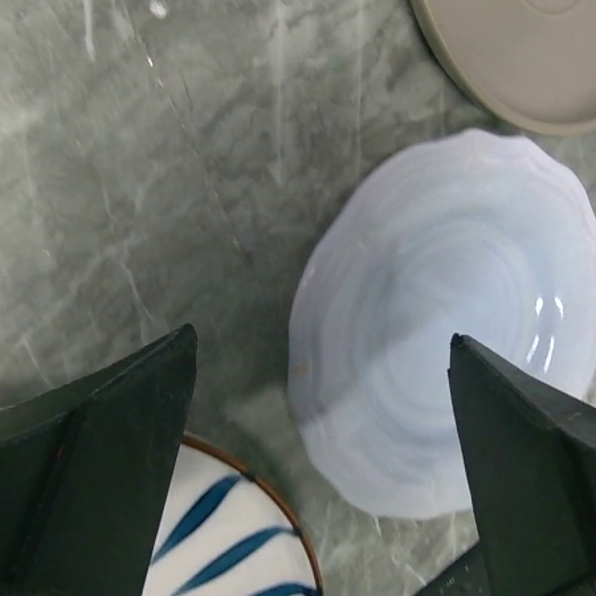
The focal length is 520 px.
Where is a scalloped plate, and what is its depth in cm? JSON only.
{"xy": [450, 319], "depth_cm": 21.1}
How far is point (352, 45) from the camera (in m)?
0.171
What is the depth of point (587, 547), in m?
0.065
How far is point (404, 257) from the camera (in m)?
0.196
